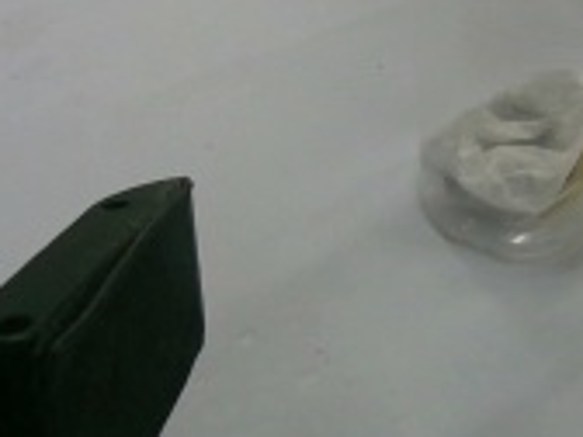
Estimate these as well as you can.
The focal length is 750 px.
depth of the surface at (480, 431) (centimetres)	16
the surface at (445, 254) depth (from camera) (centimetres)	19
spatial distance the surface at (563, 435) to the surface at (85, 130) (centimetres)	15
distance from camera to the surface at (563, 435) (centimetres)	15
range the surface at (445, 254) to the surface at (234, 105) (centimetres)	8
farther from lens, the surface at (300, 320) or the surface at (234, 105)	surface at (234, 105)
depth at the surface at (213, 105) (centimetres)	23
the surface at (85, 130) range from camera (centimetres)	22
